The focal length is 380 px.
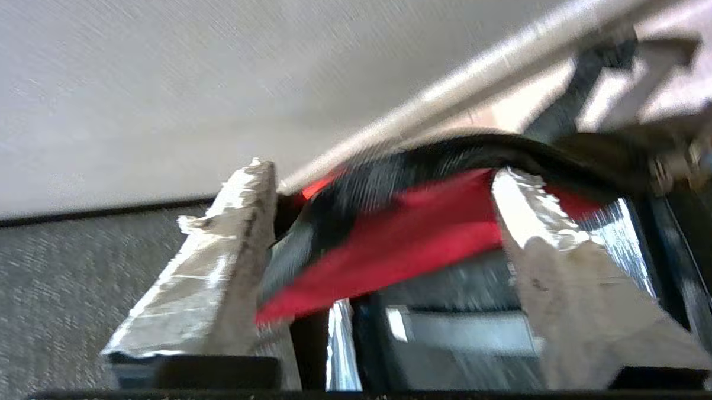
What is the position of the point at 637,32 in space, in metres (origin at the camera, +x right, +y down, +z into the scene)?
(0.220, -0.131, 0.298)

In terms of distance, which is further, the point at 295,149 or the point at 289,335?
the point at 289,335

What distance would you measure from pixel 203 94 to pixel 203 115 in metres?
0.043

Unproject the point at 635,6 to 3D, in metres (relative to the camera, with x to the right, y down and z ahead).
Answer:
(0.203, -0.141, 0.277)

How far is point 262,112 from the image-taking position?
35.3cm

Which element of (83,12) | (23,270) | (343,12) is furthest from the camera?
(23,270)

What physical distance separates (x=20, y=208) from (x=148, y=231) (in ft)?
0.502

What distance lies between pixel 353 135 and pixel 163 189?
28.3cm

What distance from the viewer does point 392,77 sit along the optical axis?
34.1cm

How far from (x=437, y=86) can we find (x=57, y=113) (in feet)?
1.051

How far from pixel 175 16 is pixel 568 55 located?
0.310 metres

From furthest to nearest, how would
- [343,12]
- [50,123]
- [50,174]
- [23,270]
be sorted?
[23,270] → [50,174] → [50,123] → [343,12]

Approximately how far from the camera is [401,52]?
0.978ft

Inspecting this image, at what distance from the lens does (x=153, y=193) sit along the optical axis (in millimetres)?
549

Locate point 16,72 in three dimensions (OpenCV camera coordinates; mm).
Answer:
(-198, -74, 220)

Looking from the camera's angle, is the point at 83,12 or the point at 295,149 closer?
the point at 83,12

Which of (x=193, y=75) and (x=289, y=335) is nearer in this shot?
(x=193, y=75)

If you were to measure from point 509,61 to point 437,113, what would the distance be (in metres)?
0.107

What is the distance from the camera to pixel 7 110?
10.11 inches

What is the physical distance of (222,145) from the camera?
420 mm

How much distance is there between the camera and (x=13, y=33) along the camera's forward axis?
0.190m

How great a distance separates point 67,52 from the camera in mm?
212

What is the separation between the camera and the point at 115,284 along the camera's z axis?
537 millimetres
